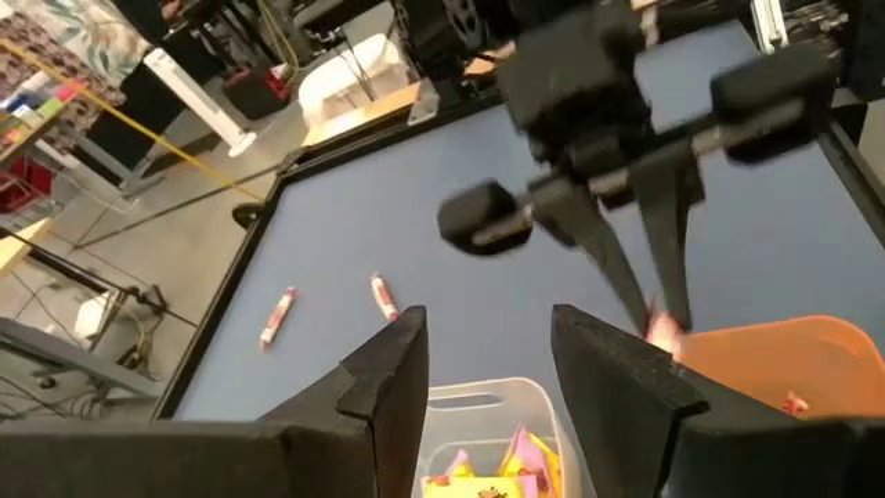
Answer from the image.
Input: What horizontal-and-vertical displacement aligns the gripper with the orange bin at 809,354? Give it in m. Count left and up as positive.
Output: [-0.188, -0.080]
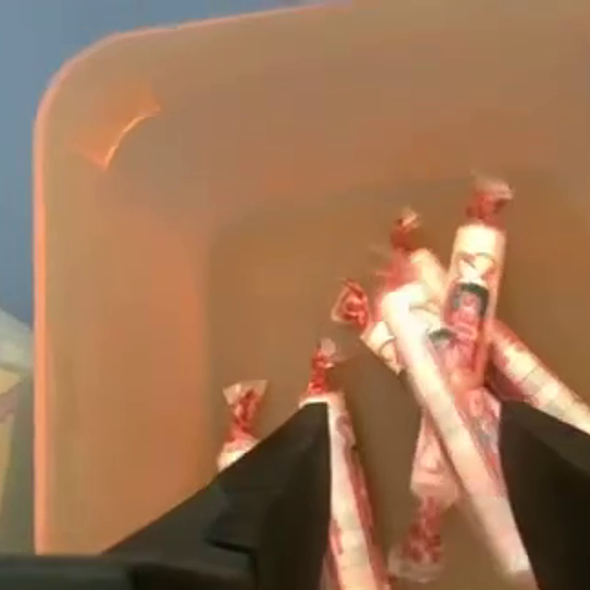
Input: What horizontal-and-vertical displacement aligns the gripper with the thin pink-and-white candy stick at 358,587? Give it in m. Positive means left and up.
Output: [+0.010, -0.046]
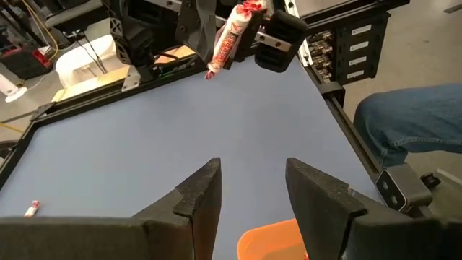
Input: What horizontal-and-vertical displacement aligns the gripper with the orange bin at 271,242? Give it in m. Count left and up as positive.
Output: [-0.033, -0.149]
